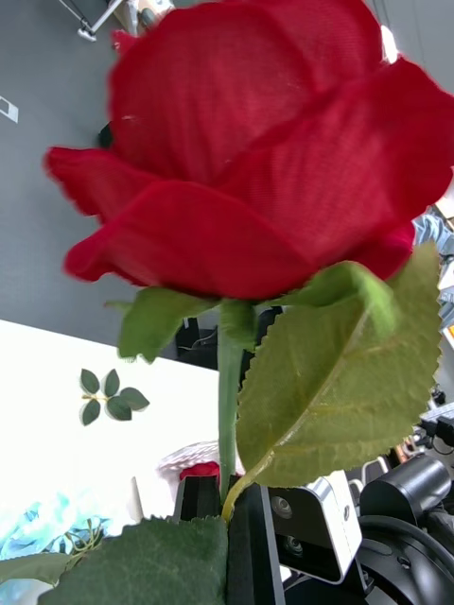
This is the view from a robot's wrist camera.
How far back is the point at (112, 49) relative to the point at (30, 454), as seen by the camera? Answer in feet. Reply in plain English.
Depth difference is 11.0ft.
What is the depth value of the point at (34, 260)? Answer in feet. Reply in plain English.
About 5.4ft from the camera.
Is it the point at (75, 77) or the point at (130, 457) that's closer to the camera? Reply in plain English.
The point at (130, 457) is in front.
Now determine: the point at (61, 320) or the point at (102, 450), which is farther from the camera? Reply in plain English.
It's the point at (61, 320).
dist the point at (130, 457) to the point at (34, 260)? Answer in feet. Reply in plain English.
roughly 4.4ft
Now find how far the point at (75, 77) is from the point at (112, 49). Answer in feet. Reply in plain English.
~4.4ft
